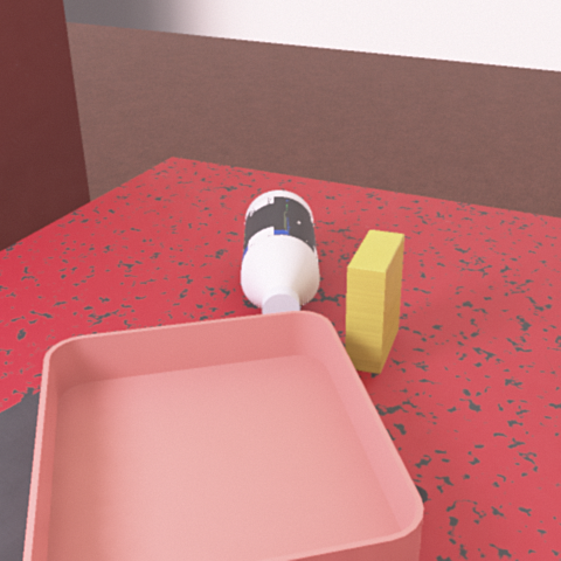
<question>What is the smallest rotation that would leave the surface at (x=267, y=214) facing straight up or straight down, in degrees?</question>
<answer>around 20 degrees</answer>
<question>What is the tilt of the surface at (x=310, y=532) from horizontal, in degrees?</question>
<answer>around 0 degrees</answer>
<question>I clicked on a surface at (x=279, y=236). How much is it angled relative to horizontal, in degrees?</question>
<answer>around 0 degrees</answer>
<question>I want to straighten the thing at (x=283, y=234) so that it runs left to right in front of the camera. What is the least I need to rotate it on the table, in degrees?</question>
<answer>around 89 degrees</answer>
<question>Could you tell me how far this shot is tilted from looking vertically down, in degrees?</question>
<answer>around 62 degrees</answer>
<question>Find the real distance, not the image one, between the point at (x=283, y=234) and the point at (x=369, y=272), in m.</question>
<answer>around 0.130 meters</answer>
